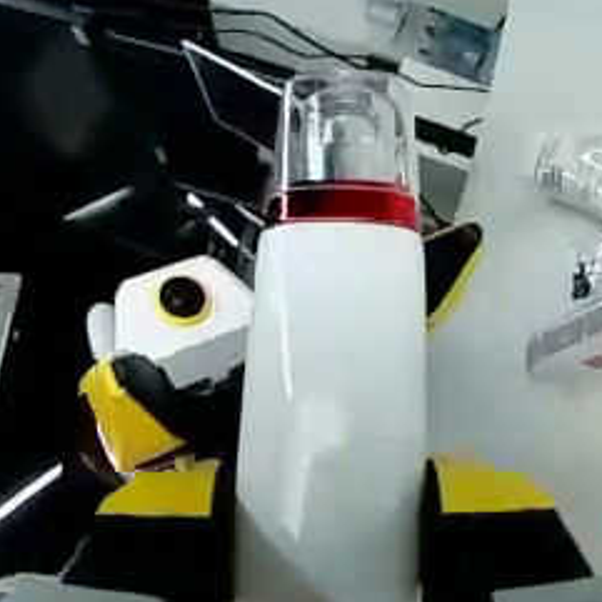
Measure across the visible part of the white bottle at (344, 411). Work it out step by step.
Physical size ≈ 3.6 cm
Endpoints: (243, 408), (426, 414)
Apparent size = √((426 − 243)² + (414 − 408)²) = 183 px
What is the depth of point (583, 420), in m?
0.23
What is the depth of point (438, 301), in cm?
17.7
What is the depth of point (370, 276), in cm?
10.5
